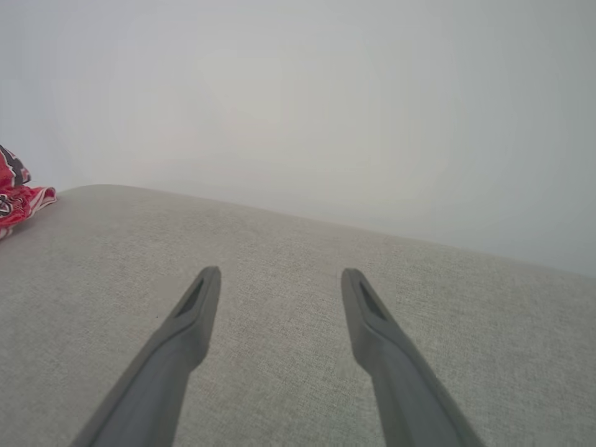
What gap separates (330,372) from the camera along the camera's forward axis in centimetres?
19.5

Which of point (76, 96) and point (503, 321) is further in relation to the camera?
point (76, 96)

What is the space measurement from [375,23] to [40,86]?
2.455 feet

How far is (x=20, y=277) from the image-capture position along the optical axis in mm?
295

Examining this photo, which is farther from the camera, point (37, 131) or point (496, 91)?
point (37, 131)

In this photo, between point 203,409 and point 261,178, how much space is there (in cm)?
42.3

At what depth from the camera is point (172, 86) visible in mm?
529

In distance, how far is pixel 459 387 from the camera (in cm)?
18.7

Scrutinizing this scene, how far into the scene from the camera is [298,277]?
27.7 centimetres

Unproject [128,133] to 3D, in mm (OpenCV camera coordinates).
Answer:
(-359, -190, 627)

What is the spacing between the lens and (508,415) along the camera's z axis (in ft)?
0.569

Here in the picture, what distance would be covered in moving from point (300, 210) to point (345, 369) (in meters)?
0.377

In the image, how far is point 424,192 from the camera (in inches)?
18.18

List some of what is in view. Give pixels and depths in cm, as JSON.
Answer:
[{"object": "pale wall", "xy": [277, 93], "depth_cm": 46.8}]

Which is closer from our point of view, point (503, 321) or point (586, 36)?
point (503, 321)

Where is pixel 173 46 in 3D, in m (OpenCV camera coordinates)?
(-0.205, -0.291, 0.490)

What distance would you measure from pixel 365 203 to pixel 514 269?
23.6 centimetres

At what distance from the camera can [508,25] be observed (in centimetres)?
34.1
